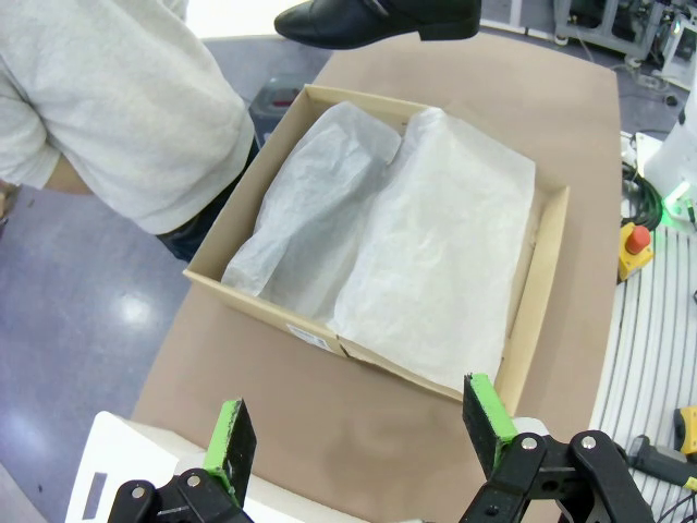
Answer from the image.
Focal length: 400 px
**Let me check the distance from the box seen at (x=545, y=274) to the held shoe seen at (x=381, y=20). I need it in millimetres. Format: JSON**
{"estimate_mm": 372}

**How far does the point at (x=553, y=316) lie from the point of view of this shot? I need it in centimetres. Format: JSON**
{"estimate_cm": 47.7}

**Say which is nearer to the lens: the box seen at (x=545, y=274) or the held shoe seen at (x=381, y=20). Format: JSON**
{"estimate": "held shoe"}

